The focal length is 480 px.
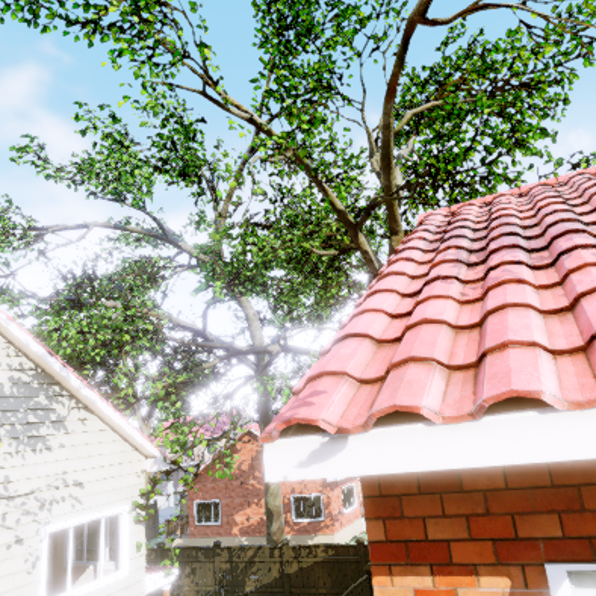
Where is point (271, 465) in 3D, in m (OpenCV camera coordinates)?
(-0.13, 0.91, 2.73)

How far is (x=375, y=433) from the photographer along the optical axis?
2466 millimetres

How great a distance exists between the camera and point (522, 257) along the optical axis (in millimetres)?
3884

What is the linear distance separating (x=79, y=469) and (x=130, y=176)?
45.7 ft

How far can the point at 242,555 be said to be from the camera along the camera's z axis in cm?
1994

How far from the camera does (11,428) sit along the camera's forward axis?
9530 mm

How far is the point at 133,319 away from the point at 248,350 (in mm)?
3591

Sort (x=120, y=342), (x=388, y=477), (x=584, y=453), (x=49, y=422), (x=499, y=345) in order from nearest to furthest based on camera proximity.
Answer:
(x=584, y=453) < (x=499, y=345) < (x=388, y=477) < (x=49, y=422) < (x=120, y=342)

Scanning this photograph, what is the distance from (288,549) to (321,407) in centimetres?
1868

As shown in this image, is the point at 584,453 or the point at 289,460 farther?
the point at 289,460

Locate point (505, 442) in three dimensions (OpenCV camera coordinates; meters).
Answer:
(0.95, 0.66, 2.16)

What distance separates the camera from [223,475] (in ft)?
35.9

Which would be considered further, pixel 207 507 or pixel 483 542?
pixel 207 507

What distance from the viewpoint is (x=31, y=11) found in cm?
939

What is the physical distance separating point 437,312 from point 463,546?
1.44 meters

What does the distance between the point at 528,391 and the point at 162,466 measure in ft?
37.6

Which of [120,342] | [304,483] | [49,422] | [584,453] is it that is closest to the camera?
[584,453]

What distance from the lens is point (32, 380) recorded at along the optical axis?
10.0 meters

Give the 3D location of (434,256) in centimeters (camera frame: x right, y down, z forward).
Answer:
(147, -45, 504)

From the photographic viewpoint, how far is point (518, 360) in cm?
234

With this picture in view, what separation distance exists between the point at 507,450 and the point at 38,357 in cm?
988

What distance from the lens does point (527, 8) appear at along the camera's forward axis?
25.9 ft

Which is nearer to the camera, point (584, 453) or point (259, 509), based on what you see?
point (584, 453)
